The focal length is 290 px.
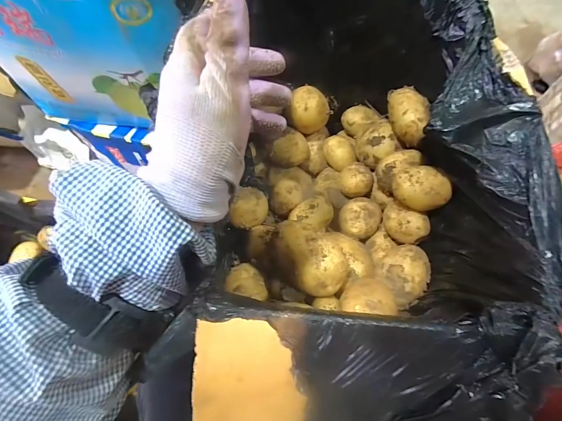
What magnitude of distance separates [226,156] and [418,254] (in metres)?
0.377

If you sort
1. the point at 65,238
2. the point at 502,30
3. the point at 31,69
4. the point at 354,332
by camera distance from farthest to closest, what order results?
the point at 502,30, the point at 31,69, the point at 354,332, the point at 65,238

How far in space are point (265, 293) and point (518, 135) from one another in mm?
403

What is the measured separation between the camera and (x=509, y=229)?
300 millimetres

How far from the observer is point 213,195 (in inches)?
7.38

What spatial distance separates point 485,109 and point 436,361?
0.315m

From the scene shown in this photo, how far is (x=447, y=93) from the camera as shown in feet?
1.240

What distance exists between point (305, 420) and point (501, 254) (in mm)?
266

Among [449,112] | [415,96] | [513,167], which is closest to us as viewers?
[513,167]

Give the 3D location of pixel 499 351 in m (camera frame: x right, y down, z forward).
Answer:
(0.165, 0.107, 0.208)

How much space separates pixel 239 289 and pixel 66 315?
313 mm

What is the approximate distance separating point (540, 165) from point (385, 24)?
0.312 m

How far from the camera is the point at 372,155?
0.526 meters

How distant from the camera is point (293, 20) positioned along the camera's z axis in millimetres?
463

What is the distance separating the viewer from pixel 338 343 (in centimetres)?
20.1

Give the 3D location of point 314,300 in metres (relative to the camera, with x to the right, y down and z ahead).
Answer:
(0.053, 0.139, 0.444)

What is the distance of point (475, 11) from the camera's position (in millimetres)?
399

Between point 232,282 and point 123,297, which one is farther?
point 232,282

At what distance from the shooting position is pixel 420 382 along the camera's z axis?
0.714ft

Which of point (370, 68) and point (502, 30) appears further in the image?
point (502, 30)

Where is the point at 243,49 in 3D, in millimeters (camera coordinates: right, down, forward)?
(-22, -96, 179)

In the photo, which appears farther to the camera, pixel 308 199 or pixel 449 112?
pixel 308 199

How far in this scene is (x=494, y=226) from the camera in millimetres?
324
